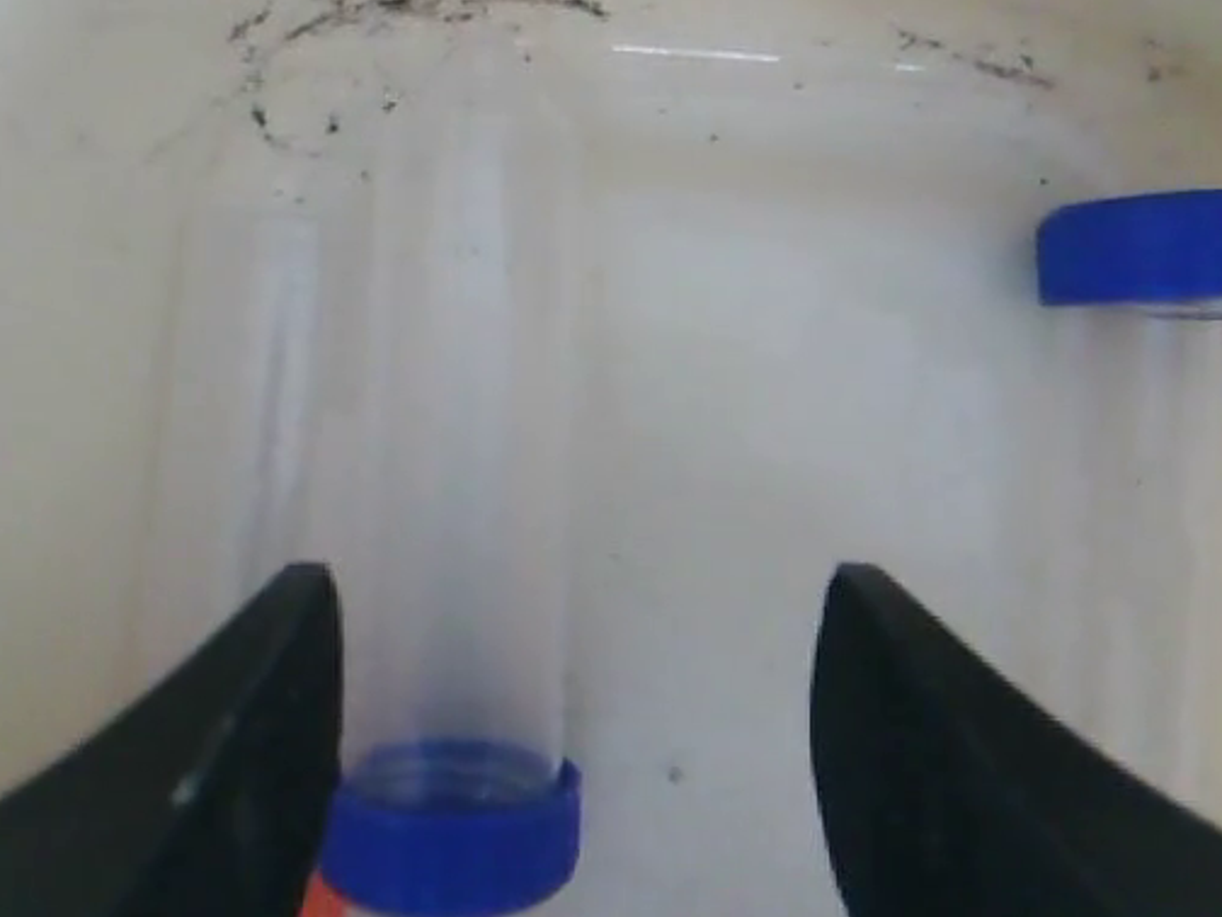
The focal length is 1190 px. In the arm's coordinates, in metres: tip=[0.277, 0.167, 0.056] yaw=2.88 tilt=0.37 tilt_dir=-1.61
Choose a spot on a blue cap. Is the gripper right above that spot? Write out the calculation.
Blue cap: pixel (1179, 248)
Spot straight below the gripper: (612, 549)
Offset right in the image ~ 0.073 m
Offset up in the image ~ 0.044 m
Image right, in the arm's axes = (cos(yaw), sin(yaw)) = (cos(2.88), sin(2.88)) = (-0.966, 0.259)
Image up, in the arm's axes = (-sin(yaw), cos(yaw)) = (-0.259, -0.966)
Move = offset right * image right + offset up * image up = 0.073 * (-0.966, 0.259) + 0.044 * (-0.259, -0.966) = (-0.082, -0.024) m
Target = tip + move = (0.277, 0.167) + (-0.082, -0.024) = (0.195, 0.143) m
Length of the move = sqrt((-0.082)**2 + (-0.024)**2) = 0.085 m
Lined up (within 0.02 m)? 0.085 >= 0.02, so no
